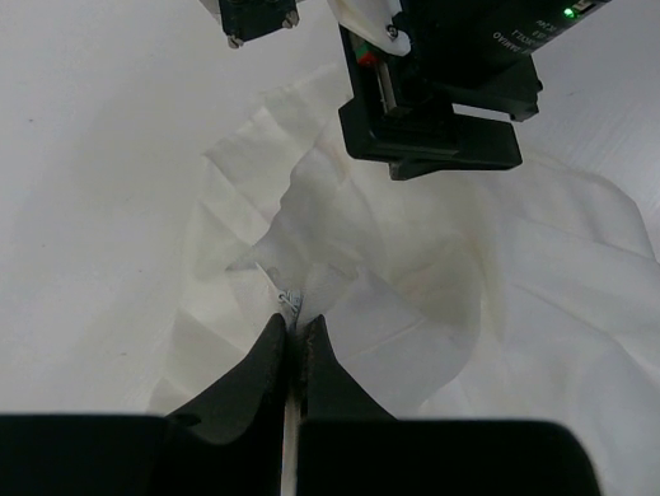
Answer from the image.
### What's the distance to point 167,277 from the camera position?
38.0 centimetres

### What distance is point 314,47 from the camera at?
40.2 centimetres

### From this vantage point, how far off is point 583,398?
32.8 centimetres

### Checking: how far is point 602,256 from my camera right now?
32.9 centimetres

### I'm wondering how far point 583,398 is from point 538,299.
7.3 centimetres

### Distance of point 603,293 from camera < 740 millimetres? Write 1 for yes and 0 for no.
1

